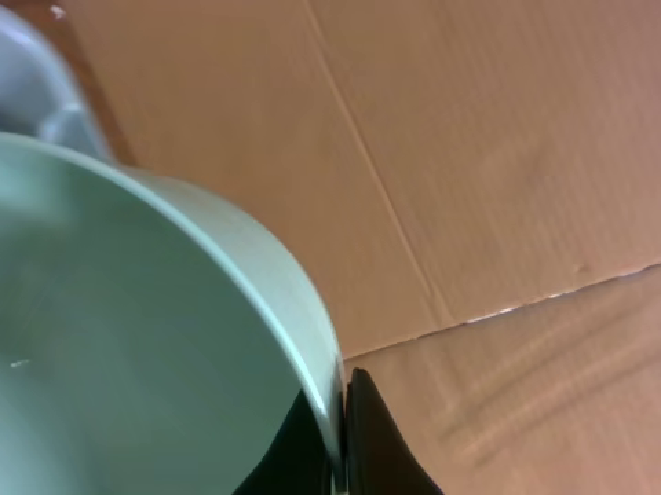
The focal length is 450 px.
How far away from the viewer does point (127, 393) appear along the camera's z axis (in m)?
0.142

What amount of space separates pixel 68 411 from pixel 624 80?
0.979 ft

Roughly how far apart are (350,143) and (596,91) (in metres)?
0.143

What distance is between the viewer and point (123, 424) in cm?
14.1

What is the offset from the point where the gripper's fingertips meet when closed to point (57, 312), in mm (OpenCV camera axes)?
(-83, -14, 40)

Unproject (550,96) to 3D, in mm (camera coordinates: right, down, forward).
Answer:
(125, -86, 253)

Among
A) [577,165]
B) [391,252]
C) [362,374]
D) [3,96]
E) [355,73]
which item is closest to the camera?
[362,374]

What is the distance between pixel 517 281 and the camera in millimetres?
284

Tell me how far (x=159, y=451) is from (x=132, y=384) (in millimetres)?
23

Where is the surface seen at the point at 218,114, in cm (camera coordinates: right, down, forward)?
(-7.9, -9.3, 31.2)

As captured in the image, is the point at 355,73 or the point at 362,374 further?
the point at 355,73

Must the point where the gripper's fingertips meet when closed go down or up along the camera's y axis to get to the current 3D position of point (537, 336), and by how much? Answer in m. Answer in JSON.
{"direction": "down", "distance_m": 0.023}

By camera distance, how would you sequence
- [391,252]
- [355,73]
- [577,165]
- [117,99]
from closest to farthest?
1. [577,165]
2. [355,73]
3. [391,252]
4. [117,99]

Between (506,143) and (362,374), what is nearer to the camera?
(362,374)

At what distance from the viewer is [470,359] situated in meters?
0.307

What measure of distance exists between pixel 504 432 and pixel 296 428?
0.293 metres

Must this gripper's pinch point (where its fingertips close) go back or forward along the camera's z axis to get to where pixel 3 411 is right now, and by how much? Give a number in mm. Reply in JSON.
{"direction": "forward", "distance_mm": 34}

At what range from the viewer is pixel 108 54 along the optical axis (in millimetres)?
325

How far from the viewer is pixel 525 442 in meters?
0.313

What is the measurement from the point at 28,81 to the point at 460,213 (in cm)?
23.3

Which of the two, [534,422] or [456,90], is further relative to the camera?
[534,422]

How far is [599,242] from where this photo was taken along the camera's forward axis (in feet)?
0.868

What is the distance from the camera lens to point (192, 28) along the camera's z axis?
0.303 metres

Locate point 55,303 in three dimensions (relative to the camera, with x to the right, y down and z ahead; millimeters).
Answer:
(-83, 17, 134)

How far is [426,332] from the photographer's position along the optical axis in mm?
311

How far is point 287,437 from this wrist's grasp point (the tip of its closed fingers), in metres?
0.028

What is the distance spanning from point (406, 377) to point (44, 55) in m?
0.282
